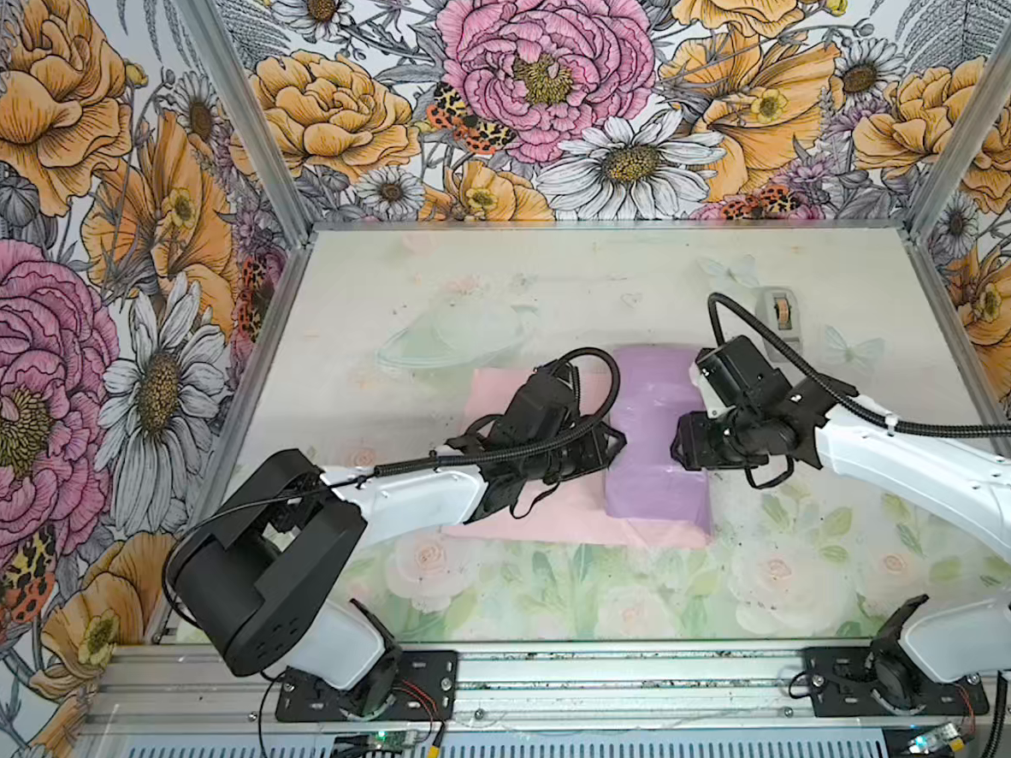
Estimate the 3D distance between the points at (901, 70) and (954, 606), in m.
0.802
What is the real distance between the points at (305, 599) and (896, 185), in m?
1.181
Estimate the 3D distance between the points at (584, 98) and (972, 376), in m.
0.793
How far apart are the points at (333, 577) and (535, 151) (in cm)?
83.3
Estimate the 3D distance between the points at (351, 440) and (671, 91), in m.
0.742
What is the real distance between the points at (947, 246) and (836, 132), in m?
0.316
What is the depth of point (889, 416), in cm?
56.9
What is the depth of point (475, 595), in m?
0.821
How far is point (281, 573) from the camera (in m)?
0.443
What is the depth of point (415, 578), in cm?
83.0
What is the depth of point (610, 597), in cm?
82.0
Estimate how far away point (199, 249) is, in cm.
96.4
